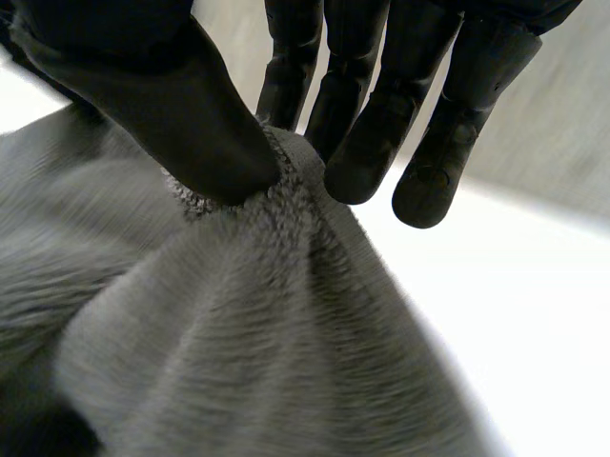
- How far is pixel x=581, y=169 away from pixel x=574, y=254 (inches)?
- about 4.9 inches
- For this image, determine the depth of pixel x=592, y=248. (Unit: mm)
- about 479 millimetres
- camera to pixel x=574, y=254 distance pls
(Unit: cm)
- about 45.4 centimetres
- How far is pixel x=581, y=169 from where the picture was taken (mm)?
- about 495 millimetres
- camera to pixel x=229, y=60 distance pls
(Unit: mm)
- about 787 millimetres
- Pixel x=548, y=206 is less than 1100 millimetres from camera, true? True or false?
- true
